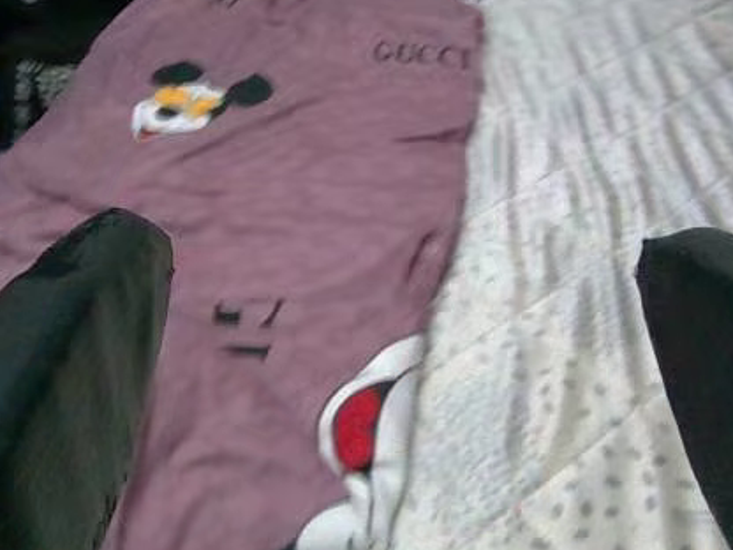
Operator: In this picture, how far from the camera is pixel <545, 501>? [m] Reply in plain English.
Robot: I'd estimate 0.374 meters.
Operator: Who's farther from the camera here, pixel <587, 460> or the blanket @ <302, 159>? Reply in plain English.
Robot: I think the blanket @ <302, 159>.
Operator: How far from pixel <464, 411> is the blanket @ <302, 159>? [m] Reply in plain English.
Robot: Approximately 0.263 meters.
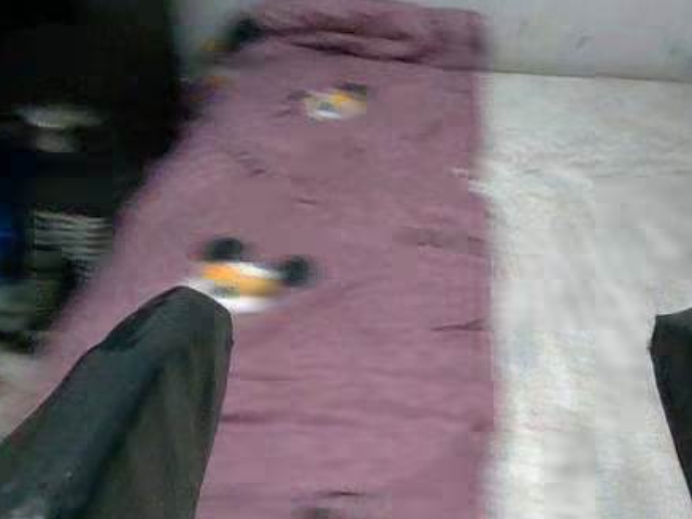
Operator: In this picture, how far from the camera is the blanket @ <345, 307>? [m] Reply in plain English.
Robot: I'd estimate 0.643 meters.
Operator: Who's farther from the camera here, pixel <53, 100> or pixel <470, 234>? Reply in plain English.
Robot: I think pixel <53, 100>.
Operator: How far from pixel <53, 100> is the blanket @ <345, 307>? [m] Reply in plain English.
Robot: Approximately 0.635 meters.
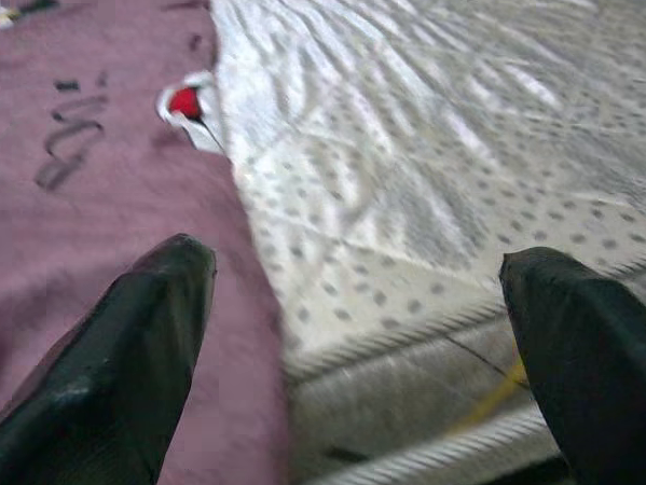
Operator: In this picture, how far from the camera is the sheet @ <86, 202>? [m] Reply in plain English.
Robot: I'd estimate 0.228 meters.
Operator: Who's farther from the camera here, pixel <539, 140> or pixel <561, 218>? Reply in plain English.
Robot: I think pixel <539, 140>.
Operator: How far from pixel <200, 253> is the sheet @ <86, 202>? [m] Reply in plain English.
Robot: Approximately 0.167 meters.
